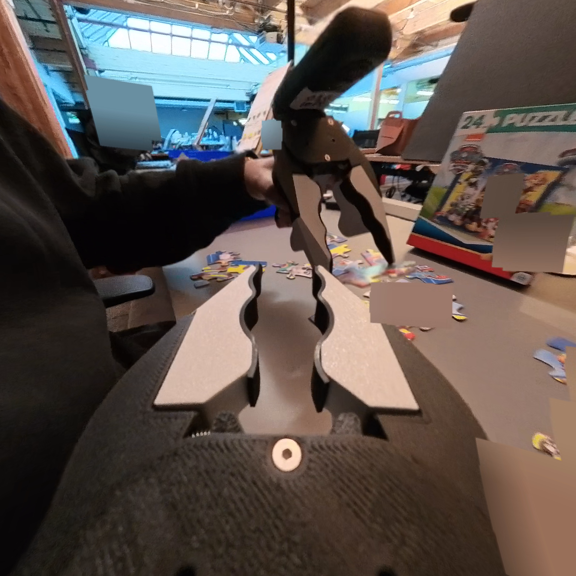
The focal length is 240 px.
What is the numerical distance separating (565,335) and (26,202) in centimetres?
56.1

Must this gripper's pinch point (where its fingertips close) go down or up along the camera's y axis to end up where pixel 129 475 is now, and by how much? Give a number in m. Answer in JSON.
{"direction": "down", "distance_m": 0.051}

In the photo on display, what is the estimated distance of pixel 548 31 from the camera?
14.11 inches

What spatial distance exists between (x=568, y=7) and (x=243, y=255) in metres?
0.598

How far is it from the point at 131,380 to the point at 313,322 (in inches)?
8.80

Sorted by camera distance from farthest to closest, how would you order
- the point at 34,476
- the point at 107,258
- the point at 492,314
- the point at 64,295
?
the point at 107,258 > the point at 492,314 > the point at 64,295 > the point at 34,476

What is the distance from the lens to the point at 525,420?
0.590 feet

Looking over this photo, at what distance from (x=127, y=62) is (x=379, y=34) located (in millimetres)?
7377

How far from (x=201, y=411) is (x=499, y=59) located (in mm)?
657

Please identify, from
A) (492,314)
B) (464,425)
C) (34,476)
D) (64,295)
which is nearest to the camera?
(464,425)

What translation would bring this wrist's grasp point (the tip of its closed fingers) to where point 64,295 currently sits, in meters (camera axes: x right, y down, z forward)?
(-0.207, 0.022, 0.071)

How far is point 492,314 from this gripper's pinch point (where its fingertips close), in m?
0.283

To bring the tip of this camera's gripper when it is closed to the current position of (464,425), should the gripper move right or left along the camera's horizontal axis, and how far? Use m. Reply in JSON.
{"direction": "right", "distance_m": 0.043}

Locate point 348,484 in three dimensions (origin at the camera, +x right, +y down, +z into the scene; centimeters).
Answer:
(1.1, 3.7, 4.6)

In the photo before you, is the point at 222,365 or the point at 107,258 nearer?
the point at 222,365

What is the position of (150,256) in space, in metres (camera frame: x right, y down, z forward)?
(-0.197, -0.046, 0.345)

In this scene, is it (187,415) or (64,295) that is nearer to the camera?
(187,415)

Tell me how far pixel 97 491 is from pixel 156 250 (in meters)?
0.341

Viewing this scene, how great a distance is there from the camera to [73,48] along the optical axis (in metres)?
4.088

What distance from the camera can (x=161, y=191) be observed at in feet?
1.022

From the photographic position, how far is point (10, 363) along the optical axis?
15.1 centimetres

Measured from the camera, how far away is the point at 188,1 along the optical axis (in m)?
4.390

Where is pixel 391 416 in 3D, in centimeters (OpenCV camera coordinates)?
(2.6, 3.3, 6.1)

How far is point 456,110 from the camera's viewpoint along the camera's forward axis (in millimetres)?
451

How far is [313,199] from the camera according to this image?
214 mm

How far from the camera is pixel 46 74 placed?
4.534 m

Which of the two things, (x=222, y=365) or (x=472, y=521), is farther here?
(x=222, y=365)
